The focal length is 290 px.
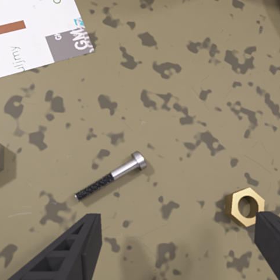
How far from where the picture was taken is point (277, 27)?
17.6cm

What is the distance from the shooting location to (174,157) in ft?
0.48

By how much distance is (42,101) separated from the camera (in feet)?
0.47

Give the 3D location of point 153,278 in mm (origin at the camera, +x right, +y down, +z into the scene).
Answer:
(6, 63, 131)

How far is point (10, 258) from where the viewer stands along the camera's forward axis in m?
0.13

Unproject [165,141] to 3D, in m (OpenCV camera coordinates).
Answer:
(0.013, 0.001, 0.148)

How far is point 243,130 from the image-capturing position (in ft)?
0.51

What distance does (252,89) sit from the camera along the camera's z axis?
16.2 cm

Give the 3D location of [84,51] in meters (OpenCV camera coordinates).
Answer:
(-0.029, -0.048, 0.155)

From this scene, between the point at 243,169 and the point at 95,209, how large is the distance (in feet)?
0.26

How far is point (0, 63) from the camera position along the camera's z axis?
0.482 feet

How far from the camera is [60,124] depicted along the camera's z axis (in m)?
0.14

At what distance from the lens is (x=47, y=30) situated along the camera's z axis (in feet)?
0.51
